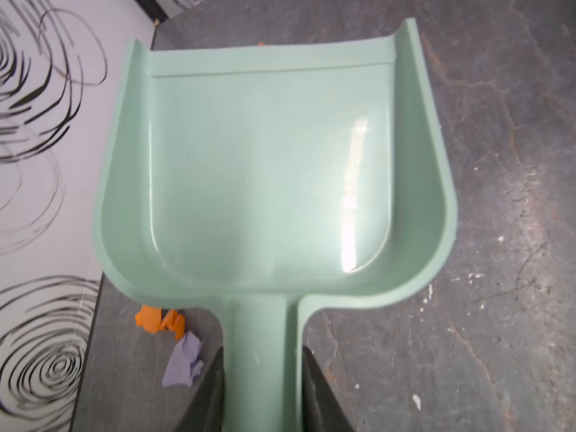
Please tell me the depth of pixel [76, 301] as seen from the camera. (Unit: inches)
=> 16.8 in
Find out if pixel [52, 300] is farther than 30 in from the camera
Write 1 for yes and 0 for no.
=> 0
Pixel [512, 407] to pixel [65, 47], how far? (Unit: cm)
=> 78.0 cm
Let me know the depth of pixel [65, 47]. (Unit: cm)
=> 41.7 cm
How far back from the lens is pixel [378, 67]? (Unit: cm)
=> 13.1 cm
